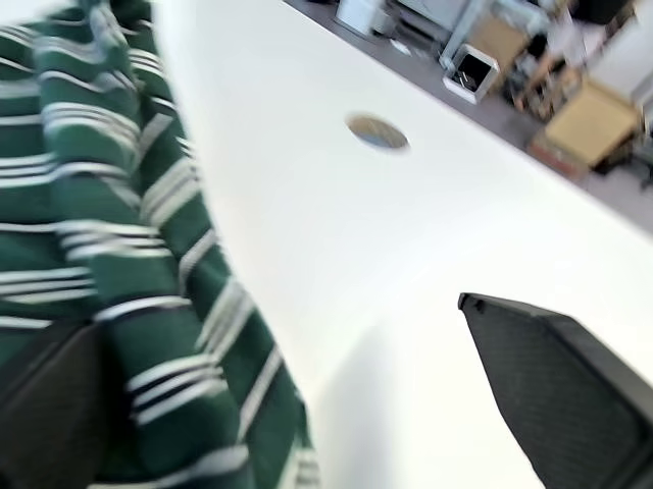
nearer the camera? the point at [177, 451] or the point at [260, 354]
point at [177, 451]
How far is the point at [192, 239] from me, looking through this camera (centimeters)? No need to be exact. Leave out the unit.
11
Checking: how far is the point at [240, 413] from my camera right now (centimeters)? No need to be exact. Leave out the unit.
8
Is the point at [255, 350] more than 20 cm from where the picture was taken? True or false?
false
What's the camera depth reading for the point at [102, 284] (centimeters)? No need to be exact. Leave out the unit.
8
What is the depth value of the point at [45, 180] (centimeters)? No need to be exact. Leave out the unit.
10
